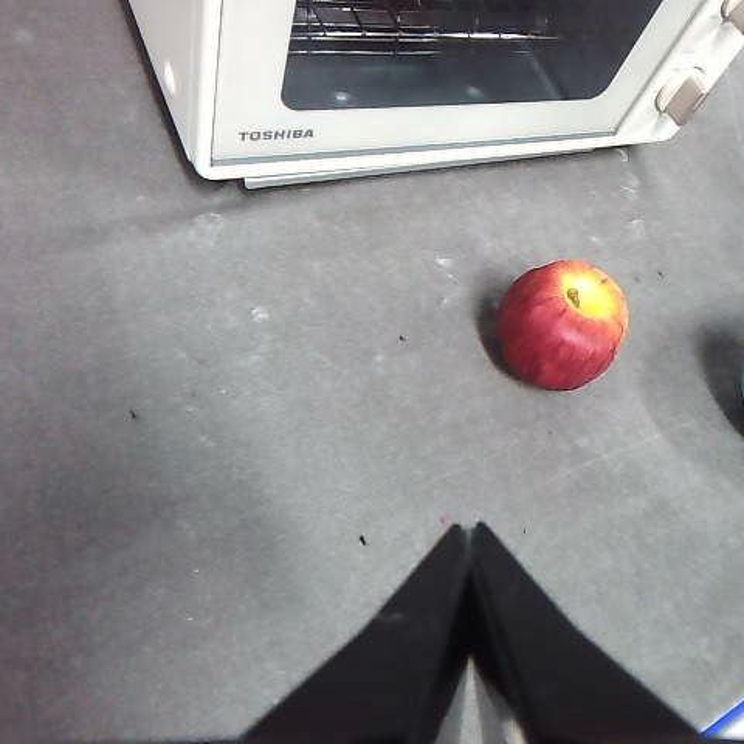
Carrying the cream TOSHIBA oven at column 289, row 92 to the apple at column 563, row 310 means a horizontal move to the right in the frame.
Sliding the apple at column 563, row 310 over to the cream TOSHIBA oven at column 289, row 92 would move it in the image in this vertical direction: up.
